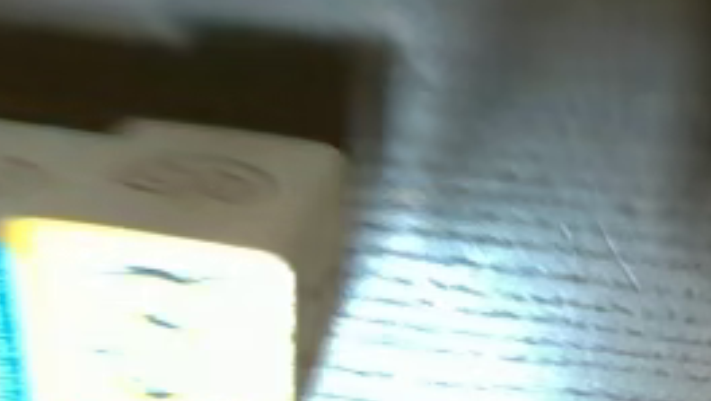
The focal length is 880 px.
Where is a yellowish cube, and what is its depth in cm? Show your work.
Position in the image: (160, 340)
Opposite edges: (25, 325), (294, 364)
Size in pixels = √((294 - 25)² + (364 - 325)²) = 272 px
True size ≈ 3.1 cm
Depth = focal length × true size / size in pixels = 880 × 3.1 / 272 = 10.0 cm
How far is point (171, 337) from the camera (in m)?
0.097
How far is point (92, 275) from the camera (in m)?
0.094
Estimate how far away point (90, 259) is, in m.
0.094
